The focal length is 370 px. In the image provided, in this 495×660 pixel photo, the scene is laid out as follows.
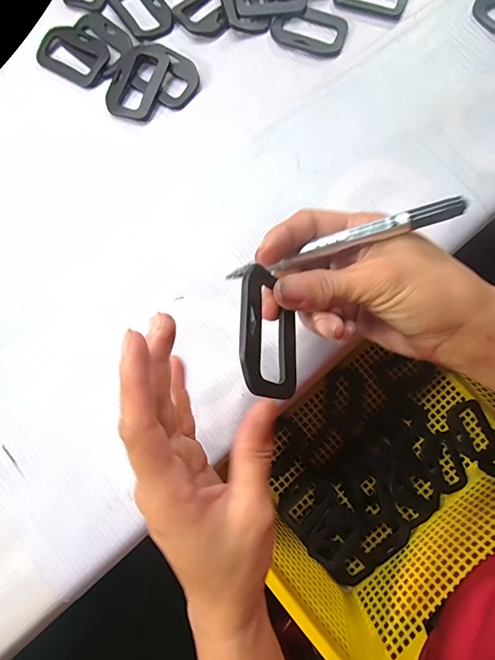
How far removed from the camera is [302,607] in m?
0.304

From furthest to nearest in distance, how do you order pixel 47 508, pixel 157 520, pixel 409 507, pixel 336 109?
pixel 409 507 → pixel 336 109 → pixel 47 508 → pixel 157 520

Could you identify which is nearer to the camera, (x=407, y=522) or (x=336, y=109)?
(x=336, y=109)

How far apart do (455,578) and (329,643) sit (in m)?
0.122

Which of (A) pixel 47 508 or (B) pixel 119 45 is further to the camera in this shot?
(B) pixel 119 45

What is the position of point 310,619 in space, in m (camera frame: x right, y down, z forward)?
(0.051, 0.234, 0.302)

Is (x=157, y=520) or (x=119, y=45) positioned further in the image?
(x=119, y=45)

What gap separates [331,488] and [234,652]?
0.248 m

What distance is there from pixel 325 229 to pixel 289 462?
0.943 ft

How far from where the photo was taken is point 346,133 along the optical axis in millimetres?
296

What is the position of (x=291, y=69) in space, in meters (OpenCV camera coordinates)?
(0.036, -0.215, 0.309)

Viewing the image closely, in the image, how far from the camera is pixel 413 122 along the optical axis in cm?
29.8

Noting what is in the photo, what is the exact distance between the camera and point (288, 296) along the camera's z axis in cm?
17.9

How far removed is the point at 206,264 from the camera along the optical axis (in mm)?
278

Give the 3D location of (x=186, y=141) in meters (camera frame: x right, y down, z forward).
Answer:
(-0.049, -0.151, 0.301)

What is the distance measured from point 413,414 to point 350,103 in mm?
317

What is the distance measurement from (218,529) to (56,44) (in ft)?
1.264

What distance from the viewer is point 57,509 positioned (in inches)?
9.58

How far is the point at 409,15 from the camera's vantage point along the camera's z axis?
1.038 feet

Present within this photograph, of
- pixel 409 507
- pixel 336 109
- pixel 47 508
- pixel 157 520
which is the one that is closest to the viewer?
pixel 157 520

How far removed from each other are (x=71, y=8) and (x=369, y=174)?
29.0 centimetres

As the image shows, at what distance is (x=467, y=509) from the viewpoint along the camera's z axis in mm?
372

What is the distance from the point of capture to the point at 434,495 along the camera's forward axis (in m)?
0.403
